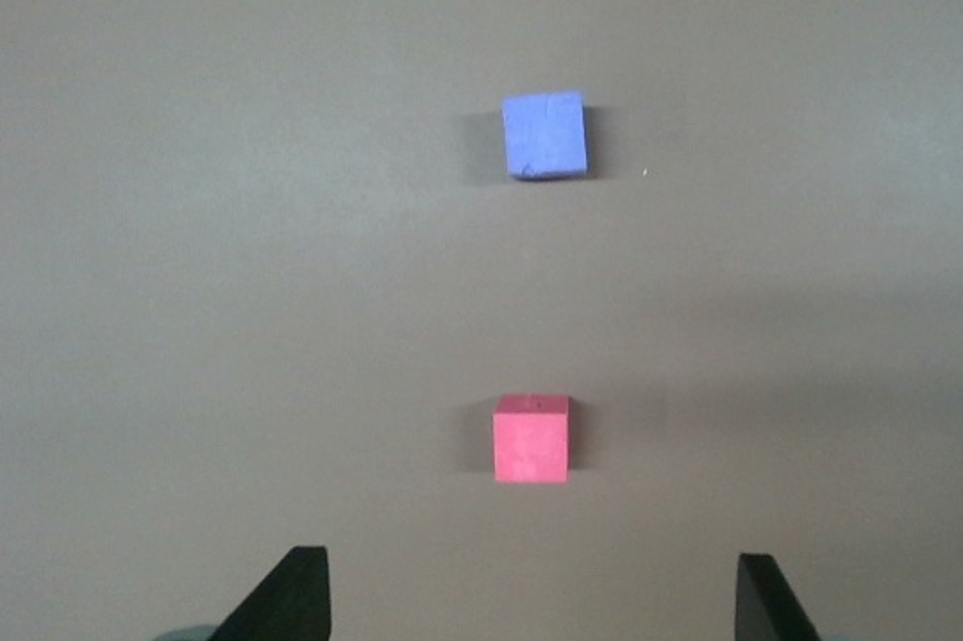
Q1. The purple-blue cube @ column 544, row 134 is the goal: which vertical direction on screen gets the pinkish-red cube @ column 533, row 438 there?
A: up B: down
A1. A

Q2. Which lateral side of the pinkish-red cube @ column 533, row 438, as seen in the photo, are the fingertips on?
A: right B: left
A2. A

